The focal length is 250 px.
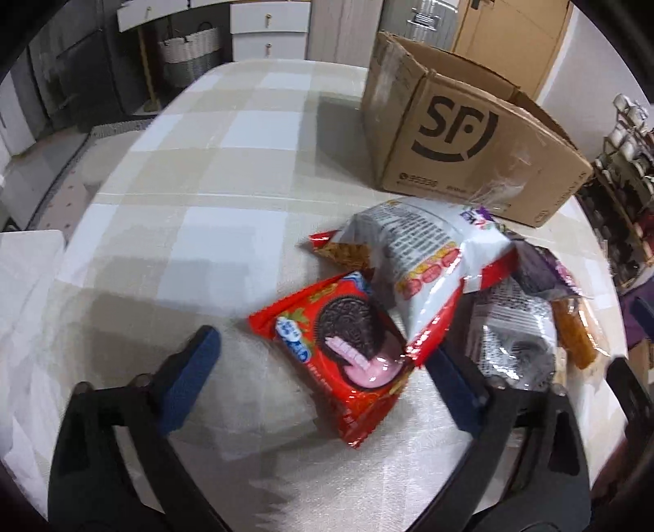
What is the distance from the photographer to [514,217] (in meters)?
0.196

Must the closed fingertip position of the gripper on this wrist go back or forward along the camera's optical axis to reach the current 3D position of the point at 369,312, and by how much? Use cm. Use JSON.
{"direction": "back", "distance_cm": 2.3}

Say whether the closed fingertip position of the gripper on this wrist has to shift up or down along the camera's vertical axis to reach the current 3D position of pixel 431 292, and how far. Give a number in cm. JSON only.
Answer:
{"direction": "up", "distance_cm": 2.1}

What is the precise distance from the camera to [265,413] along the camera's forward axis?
10.8cm

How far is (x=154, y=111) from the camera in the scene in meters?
1.089

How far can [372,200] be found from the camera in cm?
19.1

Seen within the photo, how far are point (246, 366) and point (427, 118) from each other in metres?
0.180

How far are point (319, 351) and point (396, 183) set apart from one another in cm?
14.2

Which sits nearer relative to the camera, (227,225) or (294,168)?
(227,225)

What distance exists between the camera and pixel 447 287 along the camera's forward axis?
95 millimetres

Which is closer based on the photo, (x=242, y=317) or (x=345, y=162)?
(x=242, y=317)

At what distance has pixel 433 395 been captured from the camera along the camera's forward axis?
12.2 centimetres

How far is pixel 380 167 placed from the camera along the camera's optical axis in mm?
186

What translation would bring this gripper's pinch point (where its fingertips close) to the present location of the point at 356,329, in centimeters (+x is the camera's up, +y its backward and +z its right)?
(0.4, 2.7, 1.6)

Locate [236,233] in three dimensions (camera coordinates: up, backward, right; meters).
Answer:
(0.016, -0.161, -0.056)

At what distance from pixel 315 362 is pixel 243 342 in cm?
4.8

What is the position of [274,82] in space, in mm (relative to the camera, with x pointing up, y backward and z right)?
(257, -301, -67)

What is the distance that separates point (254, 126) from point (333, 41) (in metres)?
1.042

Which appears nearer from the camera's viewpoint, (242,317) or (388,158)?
(242,317)

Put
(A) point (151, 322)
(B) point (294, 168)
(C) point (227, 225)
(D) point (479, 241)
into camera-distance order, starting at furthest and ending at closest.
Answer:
1. (B) point (294, 168)
2. (C) point (227, 225)
3. (A) point (151, 322)
4. (D) point (479, 241)

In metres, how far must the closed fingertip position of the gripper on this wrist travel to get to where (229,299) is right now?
0.054

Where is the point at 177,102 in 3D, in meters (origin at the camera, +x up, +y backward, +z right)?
(0.214, -0.258, -0.198)

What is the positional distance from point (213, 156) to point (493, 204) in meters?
0.257

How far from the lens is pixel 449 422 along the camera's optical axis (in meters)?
0.113

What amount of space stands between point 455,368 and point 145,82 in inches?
74.18

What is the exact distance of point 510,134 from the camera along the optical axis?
0.122 m

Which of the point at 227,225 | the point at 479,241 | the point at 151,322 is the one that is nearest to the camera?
the point at 479,241
